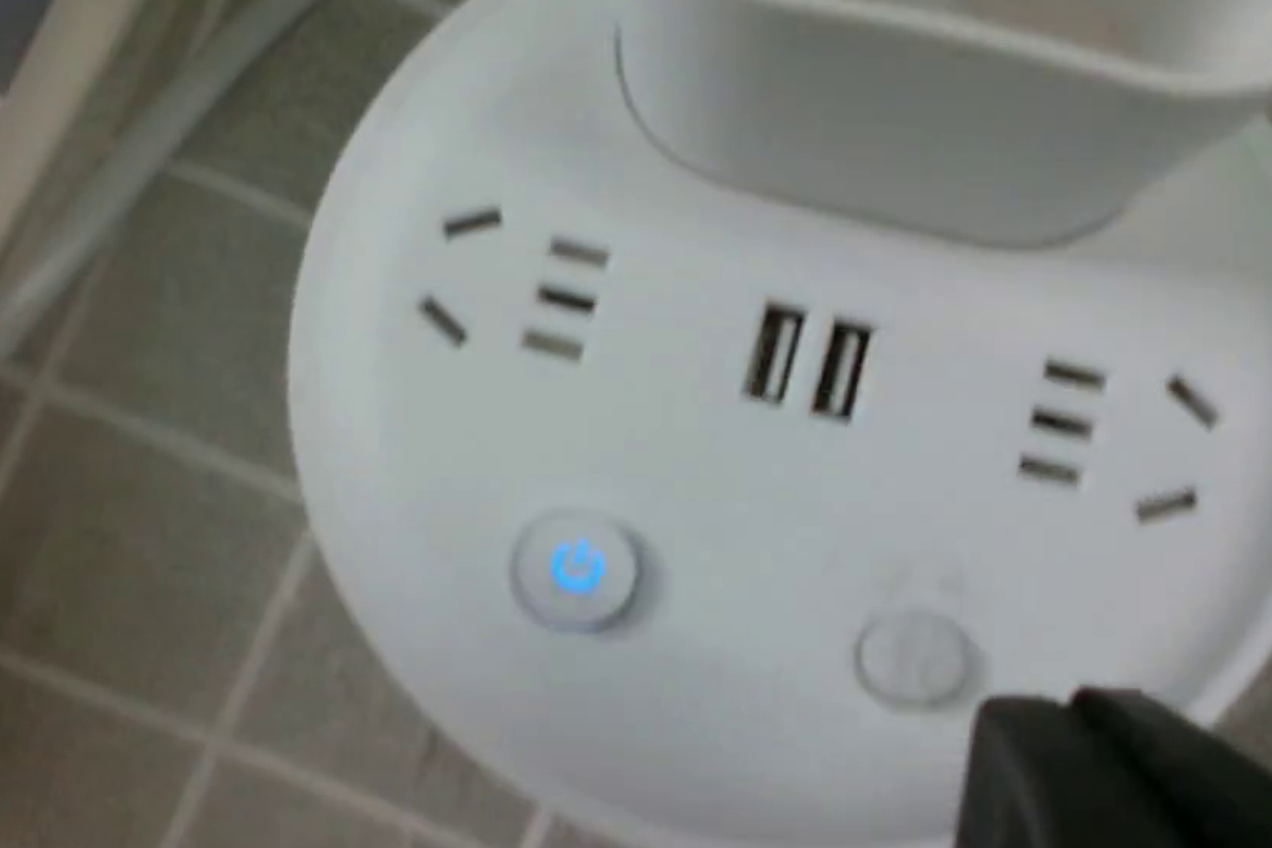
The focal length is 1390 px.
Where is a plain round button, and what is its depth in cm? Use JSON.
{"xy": [914, 657], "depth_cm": 17.1}
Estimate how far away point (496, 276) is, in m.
0.18
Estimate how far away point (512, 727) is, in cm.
17.5
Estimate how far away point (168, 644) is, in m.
0.20
